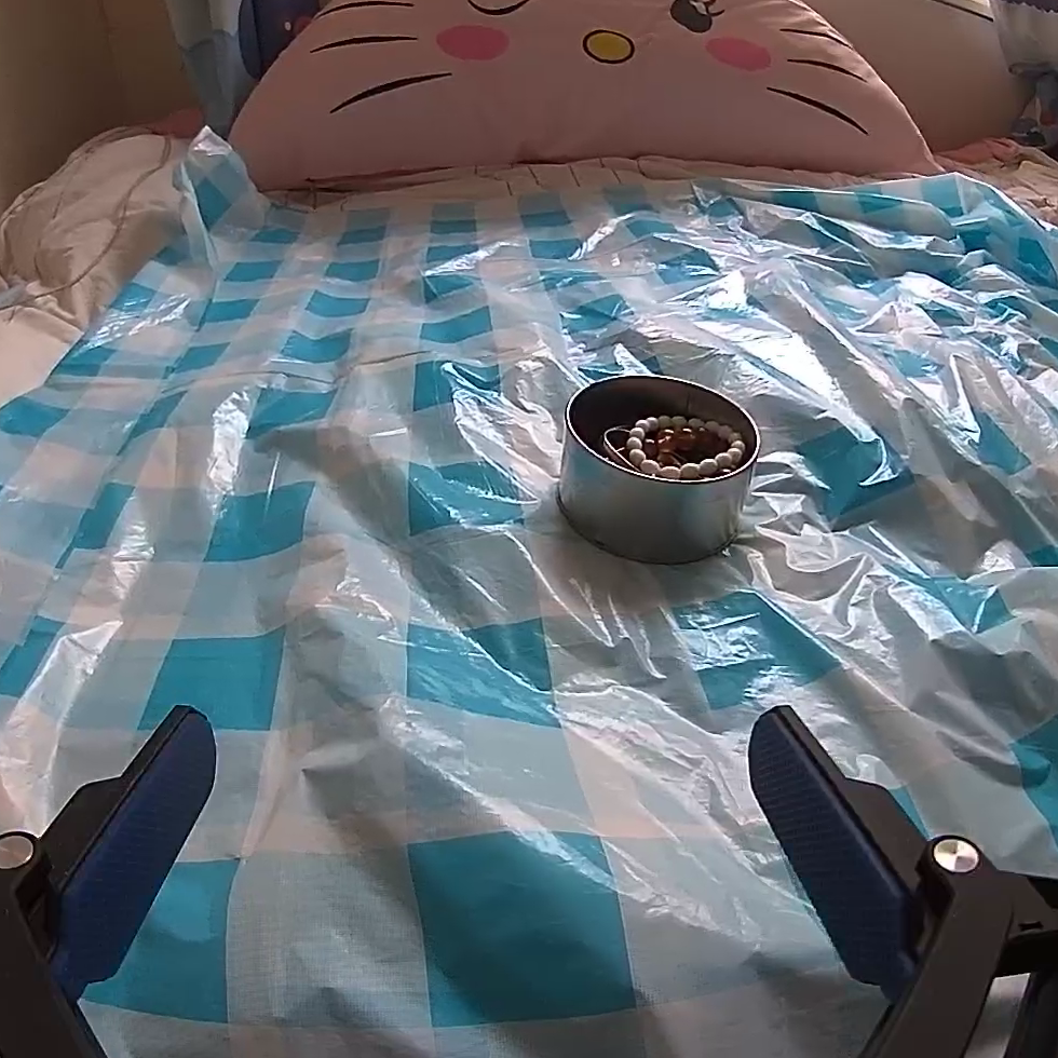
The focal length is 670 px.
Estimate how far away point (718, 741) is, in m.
0.22
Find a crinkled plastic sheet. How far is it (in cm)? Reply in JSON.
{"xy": [479, 903], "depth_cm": 16.0}
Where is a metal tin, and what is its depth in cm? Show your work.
Position in the image: (629, 513)
Edge pixels: (563, 448), (749, 491)
Apparent size = √((749 − 563)² + (491 − 448)²) = 191 px
Physical size ≈ 9.0 cm
Depth = focal length × physical size ÷ apparent size = 670 × 9.0 ÷ 191 = 31.6 cm
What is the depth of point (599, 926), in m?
0.15
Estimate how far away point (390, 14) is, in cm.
75.4
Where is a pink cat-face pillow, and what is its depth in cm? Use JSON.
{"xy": [515, 40], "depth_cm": 76.9}
